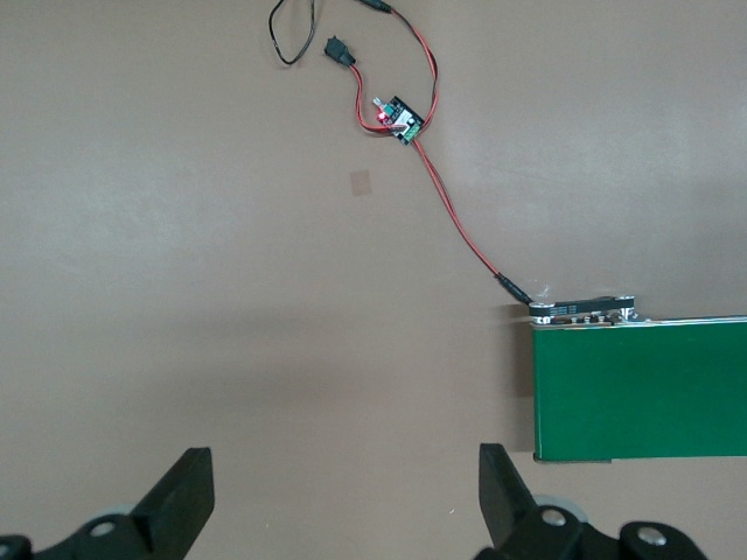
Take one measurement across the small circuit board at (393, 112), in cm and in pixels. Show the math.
Physical size: about 6.4 cm
Endpoints: (378, 98), (416, 134)
Apparent size = sqrt((416 - 378)^2 + (134 - 98)^2) = 52 px
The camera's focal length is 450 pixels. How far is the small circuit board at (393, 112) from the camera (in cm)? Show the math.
Depth = focal length * physical size / apparent size = 450 * 6.4 / 52 = 55.4 cm
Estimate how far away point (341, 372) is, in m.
0.579
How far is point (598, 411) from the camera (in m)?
0.491
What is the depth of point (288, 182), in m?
0.560
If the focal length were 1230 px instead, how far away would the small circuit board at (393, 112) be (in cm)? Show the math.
Depth = focal length * physical size / apparent size = 1230 * 6.4 / 52 = 151.4 cm
